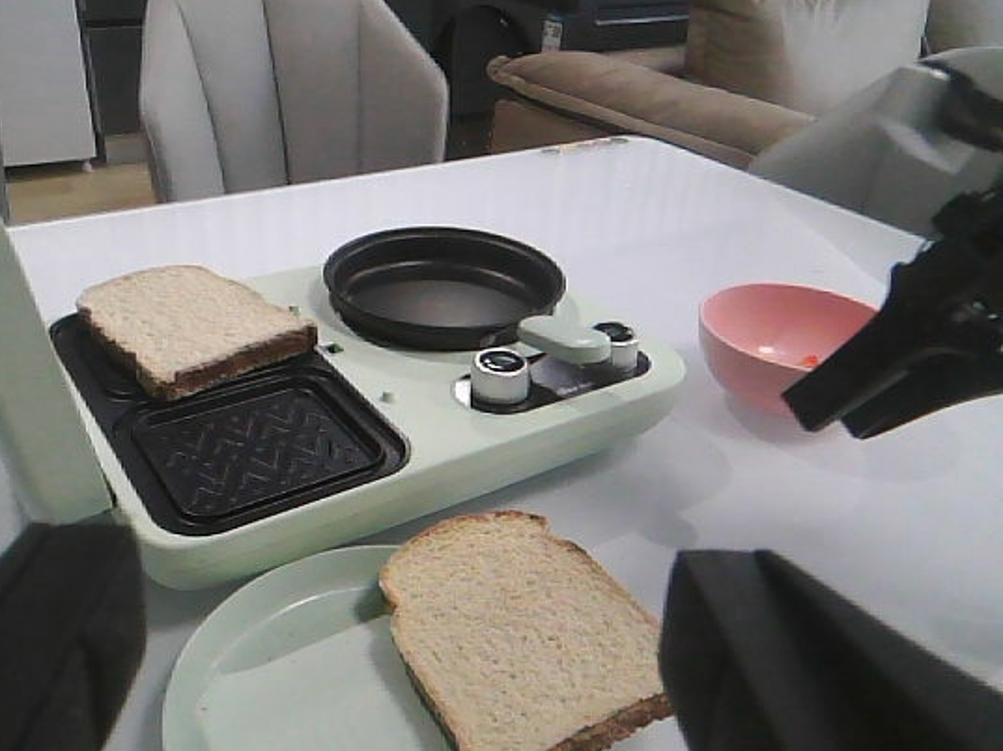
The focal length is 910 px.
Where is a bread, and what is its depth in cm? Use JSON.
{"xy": [527, 651], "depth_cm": 40.1}
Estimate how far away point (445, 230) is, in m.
0.694
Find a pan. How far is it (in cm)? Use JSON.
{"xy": [415, 286], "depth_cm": 66.0}
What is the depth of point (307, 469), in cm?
46.4
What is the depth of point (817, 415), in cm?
39.5
